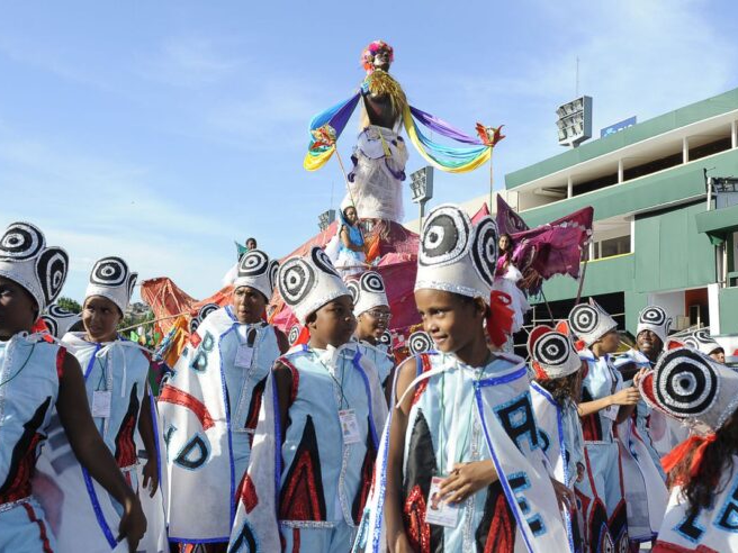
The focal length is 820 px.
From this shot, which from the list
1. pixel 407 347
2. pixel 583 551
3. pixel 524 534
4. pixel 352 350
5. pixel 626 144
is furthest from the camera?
pixel 626 144

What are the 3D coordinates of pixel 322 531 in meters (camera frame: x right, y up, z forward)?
(-0.24, -1.33, 4.28)

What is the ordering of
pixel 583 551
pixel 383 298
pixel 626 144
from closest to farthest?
pixel 583 551, pixel 383 298, pixel 626 144

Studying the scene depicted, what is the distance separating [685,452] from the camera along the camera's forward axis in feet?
11.8

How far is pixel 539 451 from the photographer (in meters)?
3.23

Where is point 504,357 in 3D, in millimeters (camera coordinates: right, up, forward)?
(543, -327, 3283)

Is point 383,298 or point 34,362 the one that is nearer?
point 34,362

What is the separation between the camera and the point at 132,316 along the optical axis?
98.6ft

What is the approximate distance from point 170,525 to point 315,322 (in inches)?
80.3

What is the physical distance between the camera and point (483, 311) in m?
3.24

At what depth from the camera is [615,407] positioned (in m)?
6.43

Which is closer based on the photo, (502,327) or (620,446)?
(502,327)

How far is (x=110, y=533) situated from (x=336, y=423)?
131 centimetres

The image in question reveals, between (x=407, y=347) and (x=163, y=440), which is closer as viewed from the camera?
(x=163, y=440)

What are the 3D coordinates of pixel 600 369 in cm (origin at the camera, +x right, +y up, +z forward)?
(186, -75, 657)

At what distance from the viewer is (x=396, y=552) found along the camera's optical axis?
2999 mm

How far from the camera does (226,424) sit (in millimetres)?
5750

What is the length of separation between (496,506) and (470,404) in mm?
390

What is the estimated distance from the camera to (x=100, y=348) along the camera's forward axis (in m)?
5.35

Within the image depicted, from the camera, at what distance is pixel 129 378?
17.4ft

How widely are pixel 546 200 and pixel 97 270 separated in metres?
34.3

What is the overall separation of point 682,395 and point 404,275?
746 centimetres

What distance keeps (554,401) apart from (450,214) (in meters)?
2.85
